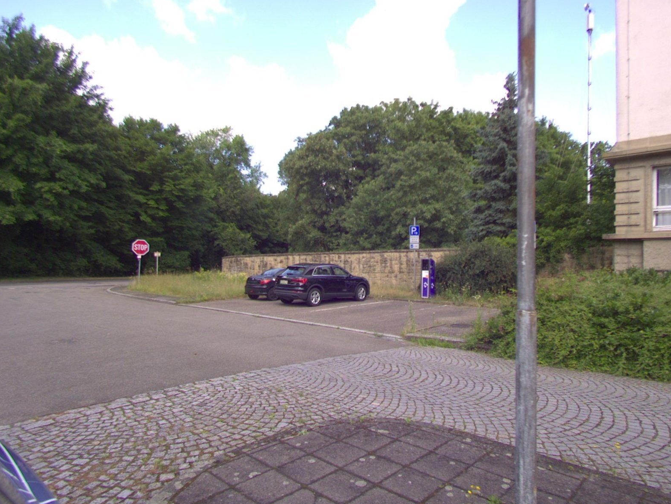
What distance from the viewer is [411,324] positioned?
11796 mm

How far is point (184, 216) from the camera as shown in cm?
5582

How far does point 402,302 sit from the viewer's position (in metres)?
17.8

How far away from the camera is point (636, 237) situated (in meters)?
12.2

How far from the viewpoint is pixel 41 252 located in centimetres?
3847

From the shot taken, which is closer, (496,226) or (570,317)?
(570,317)

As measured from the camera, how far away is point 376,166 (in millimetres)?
46041

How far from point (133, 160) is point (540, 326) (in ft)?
148

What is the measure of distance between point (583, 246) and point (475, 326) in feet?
28.6

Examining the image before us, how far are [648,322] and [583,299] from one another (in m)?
1.20

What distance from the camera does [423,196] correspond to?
111 feet

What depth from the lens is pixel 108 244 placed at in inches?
1761

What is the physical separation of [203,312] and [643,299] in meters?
12.5

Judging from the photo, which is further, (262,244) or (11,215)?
(262,244)

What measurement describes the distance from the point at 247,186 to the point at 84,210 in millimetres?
33999

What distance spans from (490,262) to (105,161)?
3576 centimetres

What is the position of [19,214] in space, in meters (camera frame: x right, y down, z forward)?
(-23.11, -2.69, 32.26)

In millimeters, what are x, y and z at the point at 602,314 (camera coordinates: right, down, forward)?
(4609, 1042, 7188)

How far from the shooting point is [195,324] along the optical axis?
11.3 metres

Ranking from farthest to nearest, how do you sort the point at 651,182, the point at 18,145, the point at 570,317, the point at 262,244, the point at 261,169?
1. the point at 262,244
2. the point at 261,169
3. the point at 18,145
4. the point at 651,182
5. the point at 570,317

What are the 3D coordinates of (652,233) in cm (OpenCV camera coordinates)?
(911, -52, 1192)

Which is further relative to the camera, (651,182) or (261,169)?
(261,169)

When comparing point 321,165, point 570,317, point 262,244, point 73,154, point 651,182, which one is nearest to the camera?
point 570,317
